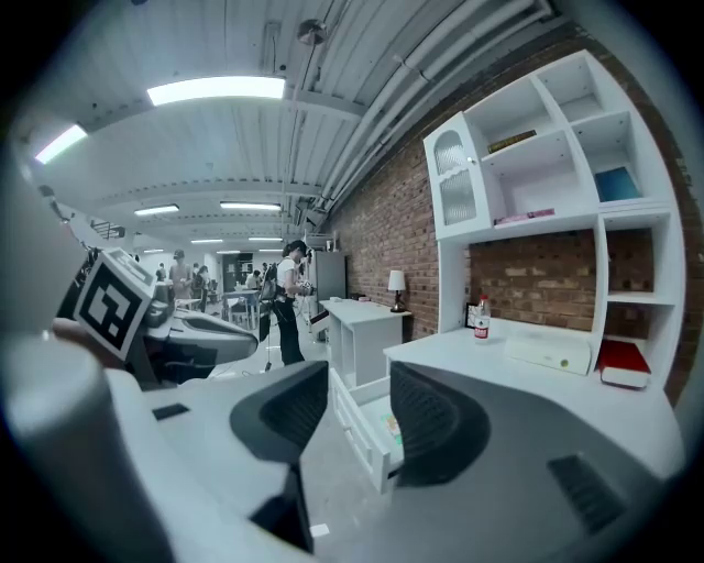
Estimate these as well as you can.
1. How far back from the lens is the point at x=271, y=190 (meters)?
2.70 m from the camera.
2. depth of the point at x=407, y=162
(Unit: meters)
Around 1.39 m.
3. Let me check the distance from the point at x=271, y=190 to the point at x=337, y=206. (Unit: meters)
About 1.35 m, straight-line.
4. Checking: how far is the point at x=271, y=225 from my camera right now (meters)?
Around 4.12 m.
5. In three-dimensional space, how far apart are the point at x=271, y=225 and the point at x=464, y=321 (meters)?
It's about 4.73 m.
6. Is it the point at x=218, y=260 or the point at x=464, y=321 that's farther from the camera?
Probably the point at x=218, y=260.
